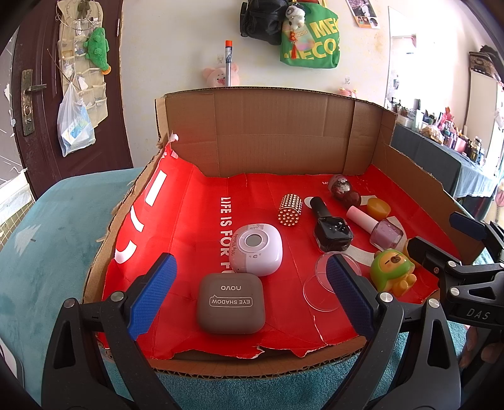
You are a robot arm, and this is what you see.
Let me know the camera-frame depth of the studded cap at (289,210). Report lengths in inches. The camera is 8.0 in from the studded cap at (289,210).
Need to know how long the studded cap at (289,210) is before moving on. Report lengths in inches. It's about 1.5 in long.
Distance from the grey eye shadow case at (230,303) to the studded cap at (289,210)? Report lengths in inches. Straight line: 4.6 in.
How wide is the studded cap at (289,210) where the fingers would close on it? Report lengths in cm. Roughly 2.5 cm.
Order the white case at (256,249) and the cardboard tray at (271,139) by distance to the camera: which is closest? It looks like the white case is nearer.
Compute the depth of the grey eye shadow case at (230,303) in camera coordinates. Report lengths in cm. That's 12.1 cm.
